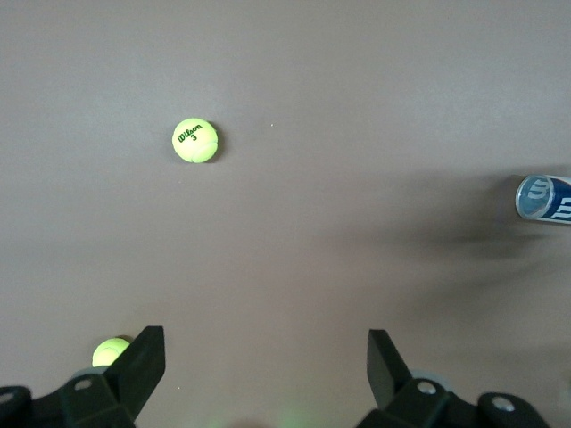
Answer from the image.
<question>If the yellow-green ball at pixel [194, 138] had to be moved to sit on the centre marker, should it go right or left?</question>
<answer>right</answer>
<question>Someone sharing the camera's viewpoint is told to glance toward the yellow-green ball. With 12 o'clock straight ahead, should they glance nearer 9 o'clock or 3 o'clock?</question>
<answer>9 o'clock</answer>
